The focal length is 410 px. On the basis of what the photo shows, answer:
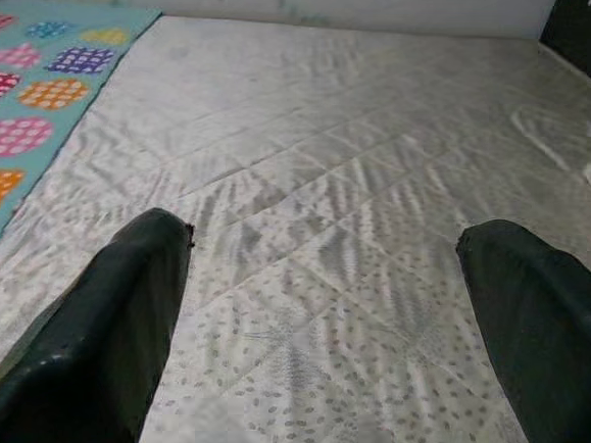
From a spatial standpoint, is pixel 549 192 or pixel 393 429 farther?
pixel 549 192

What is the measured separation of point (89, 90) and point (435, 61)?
34.80 inches

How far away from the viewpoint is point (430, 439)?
0.403 metres

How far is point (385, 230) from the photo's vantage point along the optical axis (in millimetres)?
618

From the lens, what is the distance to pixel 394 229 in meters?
0.622

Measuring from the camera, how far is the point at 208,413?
1.327 ft

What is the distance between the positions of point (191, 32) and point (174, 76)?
0.298m

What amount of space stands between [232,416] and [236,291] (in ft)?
0.496

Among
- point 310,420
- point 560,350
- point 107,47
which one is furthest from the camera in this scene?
point 107,47

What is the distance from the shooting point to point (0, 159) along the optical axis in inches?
26.81

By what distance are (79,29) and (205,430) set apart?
111.7 centimetres

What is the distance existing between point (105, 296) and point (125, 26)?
1.291 m

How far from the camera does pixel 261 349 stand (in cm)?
45.8

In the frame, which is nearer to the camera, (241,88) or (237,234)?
(237,234)

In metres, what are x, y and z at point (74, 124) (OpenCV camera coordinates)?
(-0.417, -0.183, 0.776)

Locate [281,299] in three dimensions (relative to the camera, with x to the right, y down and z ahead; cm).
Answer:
(-1.7, 9.5, 51.0)

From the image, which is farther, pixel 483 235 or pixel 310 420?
pixel 310 420

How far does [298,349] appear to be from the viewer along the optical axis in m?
0.463

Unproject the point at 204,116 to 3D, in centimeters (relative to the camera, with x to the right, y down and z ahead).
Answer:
(-18.0, -20.8, 82.3)

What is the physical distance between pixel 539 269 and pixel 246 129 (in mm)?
763

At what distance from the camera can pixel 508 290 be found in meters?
0.083

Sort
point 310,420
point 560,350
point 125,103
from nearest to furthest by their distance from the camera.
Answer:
point 560,350 → point 310,420 → point 125,103

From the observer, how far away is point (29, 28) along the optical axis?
106.9cm
